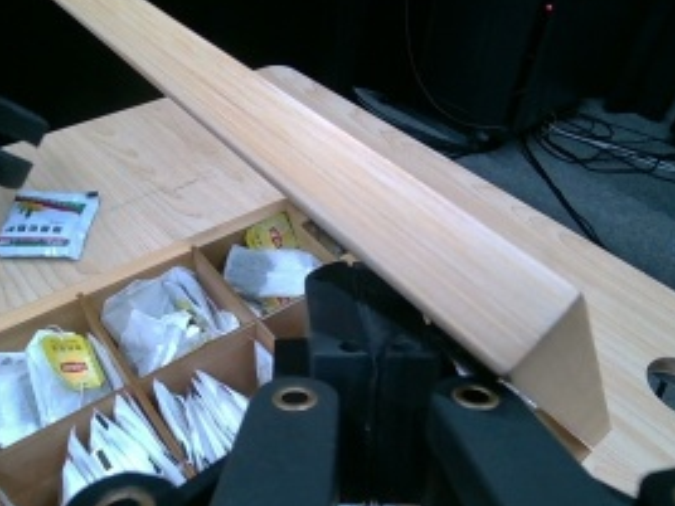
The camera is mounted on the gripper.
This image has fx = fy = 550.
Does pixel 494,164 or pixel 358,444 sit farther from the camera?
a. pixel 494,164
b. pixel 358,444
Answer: a
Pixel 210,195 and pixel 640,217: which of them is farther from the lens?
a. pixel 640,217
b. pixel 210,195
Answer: a
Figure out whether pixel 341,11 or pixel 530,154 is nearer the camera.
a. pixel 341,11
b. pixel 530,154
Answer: a
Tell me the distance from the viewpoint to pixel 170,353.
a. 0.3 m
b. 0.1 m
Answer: a
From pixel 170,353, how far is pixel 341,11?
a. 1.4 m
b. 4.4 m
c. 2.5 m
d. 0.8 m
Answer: a
